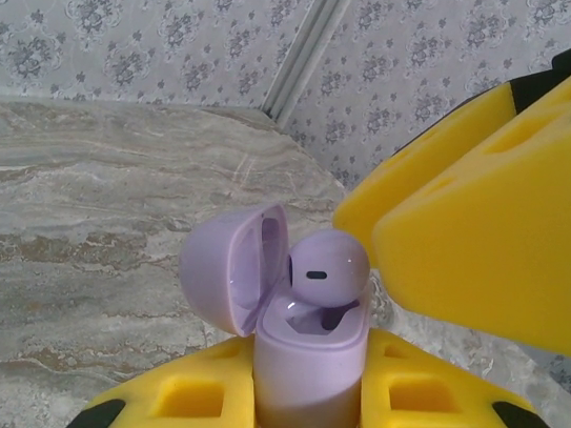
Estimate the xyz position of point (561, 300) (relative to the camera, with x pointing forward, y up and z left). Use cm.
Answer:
(5.2, -1.1, -3.6)

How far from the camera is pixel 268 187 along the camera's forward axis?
21.61 inches

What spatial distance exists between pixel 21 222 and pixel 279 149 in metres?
0.393

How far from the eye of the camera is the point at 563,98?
0.064 meters

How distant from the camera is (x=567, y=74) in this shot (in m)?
0.105

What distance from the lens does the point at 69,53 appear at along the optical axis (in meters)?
0.484

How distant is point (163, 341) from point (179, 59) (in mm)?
430

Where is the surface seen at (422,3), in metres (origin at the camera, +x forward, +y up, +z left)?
(0.615, 0.324, -0.210)

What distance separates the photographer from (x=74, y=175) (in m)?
0.400

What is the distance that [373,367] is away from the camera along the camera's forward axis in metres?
0.072

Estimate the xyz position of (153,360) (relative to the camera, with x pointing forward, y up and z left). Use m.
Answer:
(0.296, -0.103, 0.093)

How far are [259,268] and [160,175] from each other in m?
0.403

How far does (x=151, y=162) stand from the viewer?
473 mm

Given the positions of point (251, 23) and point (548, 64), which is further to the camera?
point (251, 23)

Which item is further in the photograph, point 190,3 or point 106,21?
point 190,3

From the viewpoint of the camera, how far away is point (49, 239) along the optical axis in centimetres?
33.2

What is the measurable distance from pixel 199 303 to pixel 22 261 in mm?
295

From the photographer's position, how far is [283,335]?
6.9 cm

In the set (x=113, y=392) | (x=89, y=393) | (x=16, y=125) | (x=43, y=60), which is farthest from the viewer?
(x=43, y=60)

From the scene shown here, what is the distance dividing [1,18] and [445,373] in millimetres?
517

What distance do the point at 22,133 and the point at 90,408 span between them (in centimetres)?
43.1

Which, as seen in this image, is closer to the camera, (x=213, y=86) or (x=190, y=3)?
(x=190, y=3)

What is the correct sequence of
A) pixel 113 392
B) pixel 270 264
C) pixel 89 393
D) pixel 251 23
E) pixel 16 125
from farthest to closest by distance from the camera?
pixel 251 23, pixel 16 125, pixel 89 393, pixel 270 264, pixel 113 392
